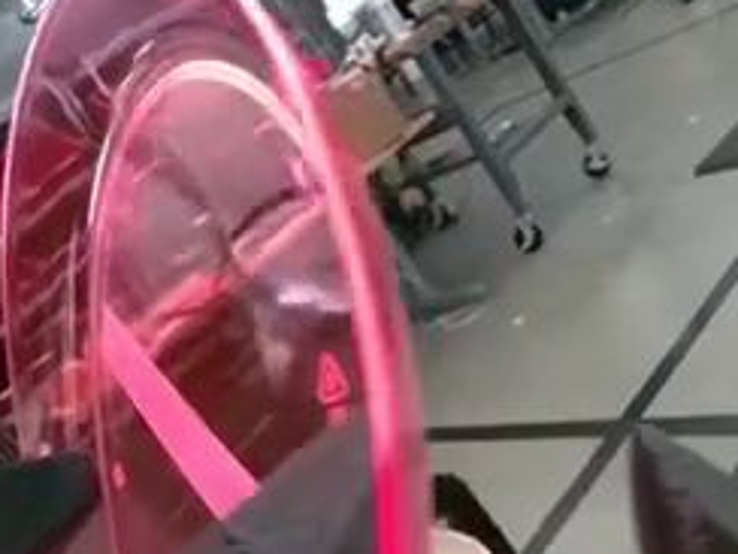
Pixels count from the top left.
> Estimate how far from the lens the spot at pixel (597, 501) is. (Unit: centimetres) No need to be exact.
214 cm.
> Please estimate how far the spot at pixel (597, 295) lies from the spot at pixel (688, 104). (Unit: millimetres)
1439 mm.
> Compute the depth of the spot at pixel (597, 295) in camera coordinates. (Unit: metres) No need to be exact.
3.07 m.
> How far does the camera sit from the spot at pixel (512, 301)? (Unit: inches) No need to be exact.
135 in.
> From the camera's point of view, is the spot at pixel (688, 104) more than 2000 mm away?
Yep.
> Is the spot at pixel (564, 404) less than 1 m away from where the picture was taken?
Nope.
